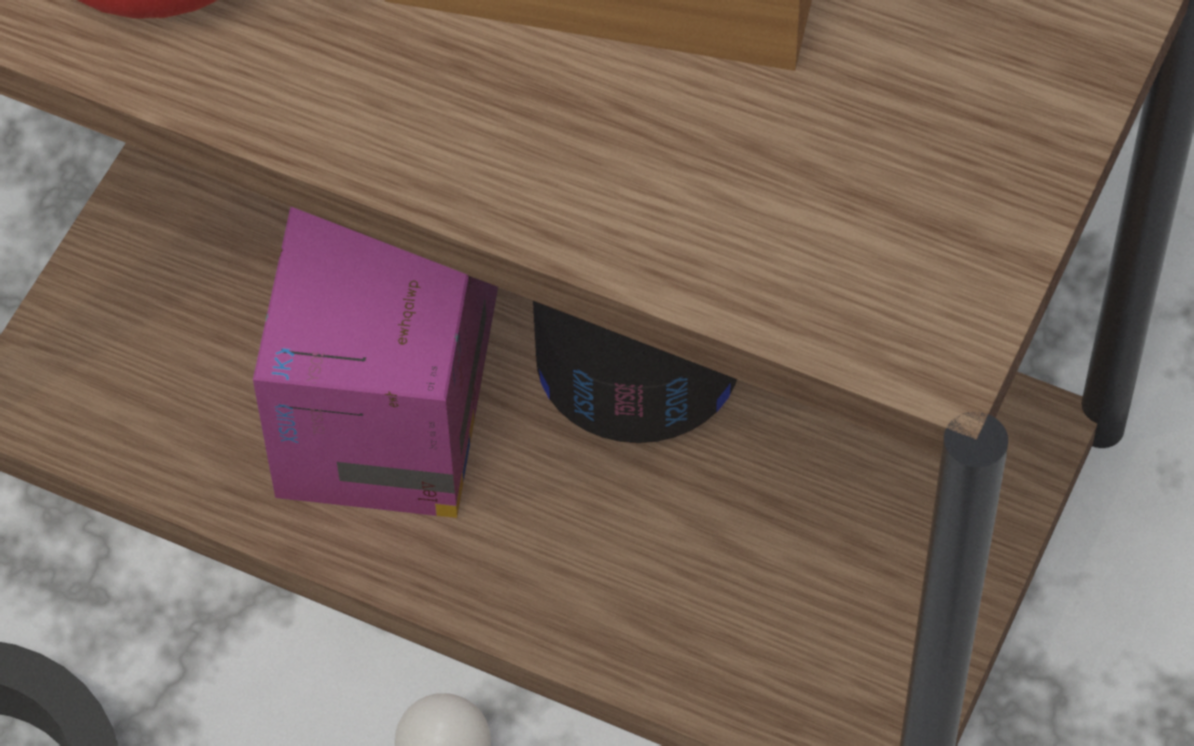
> the depth at the spot at (730, 407)?
Options: 80 centimetres | 115 centimetres
115 centimetres
> the depth at the spot at (1059, 394)?
Options: 232 centimetres | 115 centimetres
115 centimetres
> In the actual world, the spot at (1170, 730) is how far from the spot at (130, 341)?
Options: 18 centimetres | 37 centimetres | 74 centimetres
37 centimetres
> Can you tell how far the spot at (986, 583) is from the camera?
Options: 54 centimetres | 111 centimetres | 227 centimetres
111 centimetres
> Is the spot at (1170, 730) in excess of 200 centimetres from the lens?
Options: Yes | No
No
> Please estimate how far the spot at (265, 231) lies from the spot at (589, 707).
Options: 6 centimetres | 21 centimetres | 11 centimetres | 39 centimetres
21 centimetres
